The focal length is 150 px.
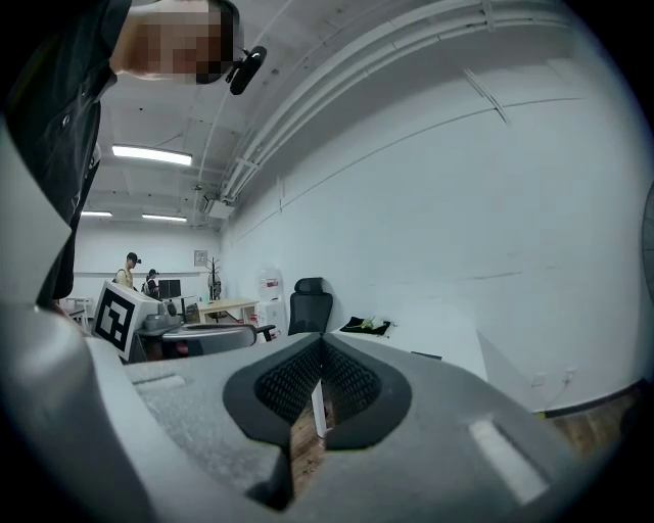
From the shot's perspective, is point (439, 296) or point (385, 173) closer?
point (439, 296)

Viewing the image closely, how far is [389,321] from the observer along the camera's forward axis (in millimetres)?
1049

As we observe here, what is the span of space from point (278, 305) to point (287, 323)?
282 mm

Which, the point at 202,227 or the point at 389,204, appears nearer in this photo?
the point at 389,204

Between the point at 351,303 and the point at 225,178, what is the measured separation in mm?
3153

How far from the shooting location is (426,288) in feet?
2.897

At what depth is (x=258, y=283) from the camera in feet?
6.631

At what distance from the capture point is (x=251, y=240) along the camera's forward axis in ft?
9.485

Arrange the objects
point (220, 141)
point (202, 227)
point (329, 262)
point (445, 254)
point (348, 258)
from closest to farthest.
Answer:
1. point (445, 254)
2. point (348, 258)
3. point (329, 262)
4. point (220, 141)
5. point (202, 227)

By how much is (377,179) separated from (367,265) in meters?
0.702

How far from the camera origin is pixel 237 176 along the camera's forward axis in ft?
6.824

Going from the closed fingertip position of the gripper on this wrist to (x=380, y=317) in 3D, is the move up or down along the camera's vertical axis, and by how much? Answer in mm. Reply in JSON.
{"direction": "down", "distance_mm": 367}

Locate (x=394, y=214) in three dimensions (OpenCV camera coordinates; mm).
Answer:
(535, -323, 1041)

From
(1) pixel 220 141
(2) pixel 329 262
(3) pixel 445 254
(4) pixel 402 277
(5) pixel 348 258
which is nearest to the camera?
(3) pixel 445 254

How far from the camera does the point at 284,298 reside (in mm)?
2051

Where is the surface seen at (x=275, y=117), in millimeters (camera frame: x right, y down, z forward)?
(-461, -1406, 1194)

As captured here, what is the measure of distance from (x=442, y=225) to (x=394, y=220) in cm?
33.1

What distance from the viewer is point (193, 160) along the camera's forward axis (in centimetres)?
218.7

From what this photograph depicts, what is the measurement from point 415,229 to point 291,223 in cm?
144.8

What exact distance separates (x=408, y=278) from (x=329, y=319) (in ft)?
2.808

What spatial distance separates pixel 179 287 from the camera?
336.2cm

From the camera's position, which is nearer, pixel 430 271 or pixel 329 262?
pixel 430 271

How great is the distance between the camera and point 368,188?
3.908 ft

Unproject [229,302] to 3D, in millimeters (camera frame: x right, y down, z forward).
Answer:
(-1723, 837, 2585)

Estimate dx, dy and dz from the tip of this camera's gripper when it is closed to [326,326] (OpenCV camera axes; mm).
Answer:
(52, 571, 1236)

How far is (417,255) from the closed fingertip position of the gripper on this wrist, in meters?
1.050

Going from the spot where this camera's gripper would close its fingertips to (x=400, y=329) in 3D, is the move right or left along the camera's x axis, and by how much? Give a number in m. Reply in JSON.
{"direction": "right", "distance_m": 0.538}
